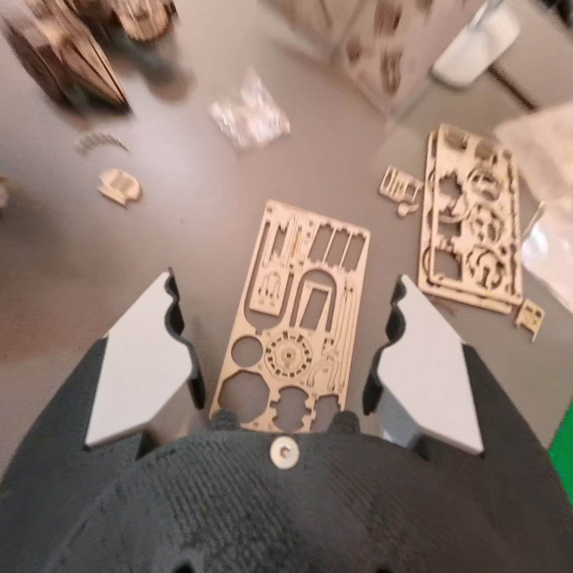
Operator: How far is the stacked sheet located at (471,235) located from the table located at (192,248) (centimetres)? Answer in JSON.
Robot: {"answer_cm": 23.9}
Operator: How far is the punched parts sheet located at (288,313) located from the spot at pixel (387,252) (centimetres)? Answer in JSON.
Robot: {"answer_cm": 10.2}
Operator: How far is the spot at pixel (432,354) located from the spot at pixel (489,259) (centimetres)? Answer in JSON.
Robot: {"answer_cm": 20.0}
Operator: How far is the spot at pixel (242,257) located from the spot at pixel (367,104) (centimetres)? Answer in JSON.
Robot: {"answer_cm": 20.2}
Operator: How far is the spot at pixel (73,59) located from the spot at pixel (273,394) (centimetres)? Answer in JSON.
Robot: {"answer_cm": 26.7}
